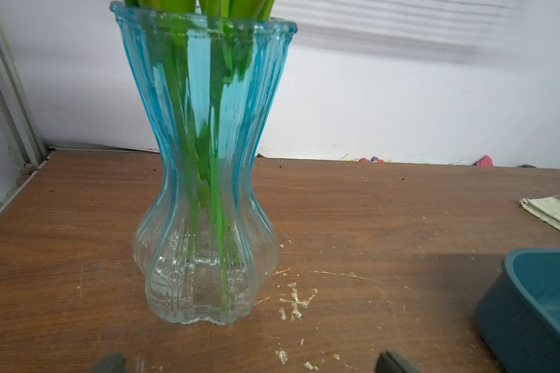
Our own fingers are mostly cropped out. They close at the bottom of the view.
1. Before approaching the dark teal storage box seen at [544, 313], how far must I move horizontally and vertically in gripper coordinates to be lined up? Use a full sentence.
To center the dark teal storage box seen at [544, 313] on the tool axis, the gripper moves 20.6 cm to the right and 4.9 cm down.
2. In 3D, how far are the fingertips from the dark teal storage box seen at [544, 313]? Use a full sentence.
Distance from the claw tips to the dark teal storage box is estimated at 22.3 cm.
